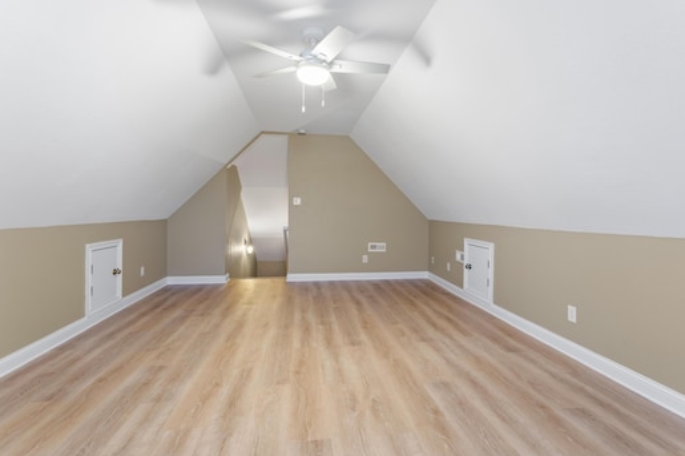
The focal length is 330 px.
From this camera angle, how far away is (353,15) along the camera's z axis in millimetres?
2279

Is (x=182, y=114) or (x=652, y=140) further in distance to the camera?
(x=182, y=114)

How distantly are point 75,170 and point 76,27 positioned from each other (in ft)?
4.15

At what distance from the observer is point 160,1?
2.04 m

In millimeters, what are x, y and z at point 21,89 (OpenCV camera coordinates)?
(-1648, -722, 1787)

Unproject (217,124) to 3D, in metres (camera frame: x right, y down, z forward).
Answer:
(-1.43, -1.21, 3.90)

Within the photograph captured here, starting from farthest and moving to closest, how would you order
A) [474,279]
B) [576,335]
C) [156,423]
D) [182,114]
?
[474,279], [182,114], [576,335], [156,423]

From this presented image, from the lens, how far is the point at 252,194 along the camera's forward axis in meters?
7.87

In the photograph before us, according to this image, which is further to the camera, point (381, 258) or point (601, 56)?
point (381, 258)

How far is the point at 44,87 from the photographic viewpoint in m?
1.87

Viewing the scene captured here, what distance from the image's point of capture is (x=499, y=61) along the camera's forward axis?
2036 millimetres

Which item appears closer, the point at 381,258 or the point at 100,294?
the point at 100,294

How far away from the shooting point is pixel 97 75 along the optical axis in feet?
6.87

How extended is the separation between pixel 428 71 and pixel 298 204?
10.8ft

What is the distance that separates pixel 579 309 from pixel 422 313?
5.32ft

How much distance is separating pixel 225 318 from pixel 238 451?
219cm

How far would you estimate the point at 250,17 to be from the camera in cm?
233

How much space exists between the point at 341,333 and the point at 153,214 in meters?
3.22

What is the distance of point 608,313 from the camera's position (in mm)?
2365

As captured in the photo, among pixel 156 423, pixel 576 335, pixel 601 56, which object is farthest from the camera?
pixel 576 335

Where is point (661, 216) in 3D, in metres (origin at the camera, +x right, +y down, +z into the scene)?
(1.91, -0.07, 1.89)

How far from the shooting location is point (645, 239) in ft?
6.88

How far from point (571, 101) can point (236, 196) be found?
571 cm
